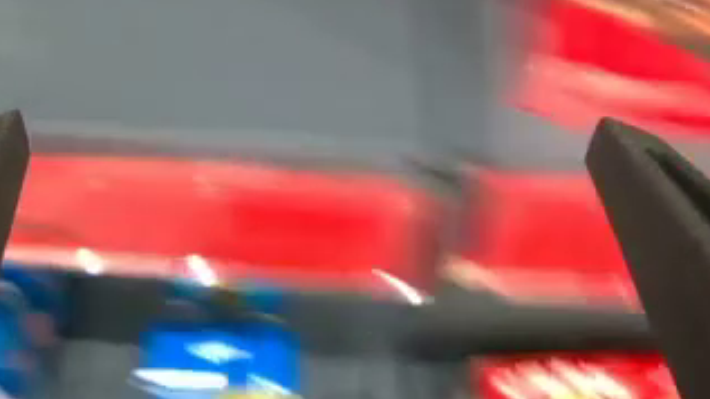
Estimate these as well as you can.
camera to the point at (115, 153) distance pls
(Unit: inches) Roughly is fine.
Approximately 9 inches.

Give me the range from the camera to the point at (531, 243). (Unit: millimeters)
I'd say 257 millimeters.

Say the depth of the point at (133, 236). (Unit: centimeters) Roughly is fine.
Roughly 25 centimeters from the viewpoint.

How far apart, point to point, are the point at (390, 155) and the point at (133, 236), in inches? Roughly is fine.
Straight line: 4 inches.

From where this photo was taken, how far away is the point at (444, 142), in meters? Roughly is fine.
About 0.26 meters from the camera.

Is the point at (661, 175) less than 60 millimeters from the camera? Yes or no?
No.

